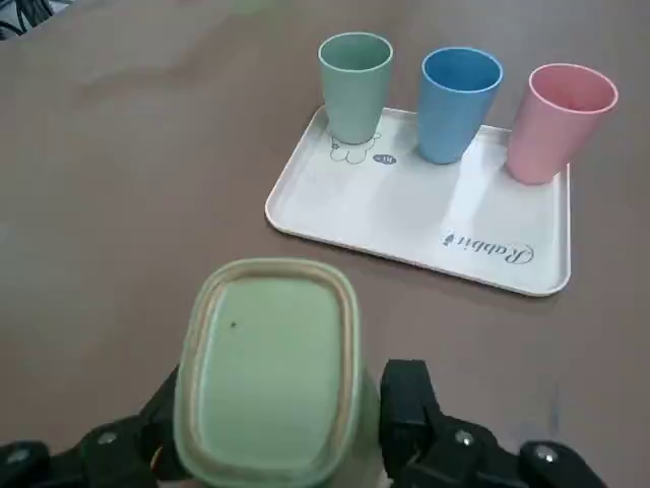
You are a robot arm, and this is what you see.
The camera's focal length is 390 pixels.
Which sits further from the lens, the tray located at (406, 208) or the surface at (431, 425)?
the tray located at (406, 208)
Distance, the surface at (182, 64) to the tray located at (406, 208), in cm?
43.0 centimetres
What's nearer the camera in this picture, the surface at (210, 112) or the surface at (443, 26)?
the surface at (210, 112)
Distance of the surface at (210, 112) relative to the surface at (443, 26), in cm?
40.3 centimetres
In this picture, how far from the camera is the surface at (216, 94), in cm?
55.5 centimetres
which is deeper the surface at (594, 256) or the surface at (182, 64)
the surface at (182, 64)
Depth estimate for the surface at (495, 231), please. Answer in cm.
40.2 centimetres
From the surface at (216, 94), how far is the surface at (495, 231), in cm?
41.5 centimetres
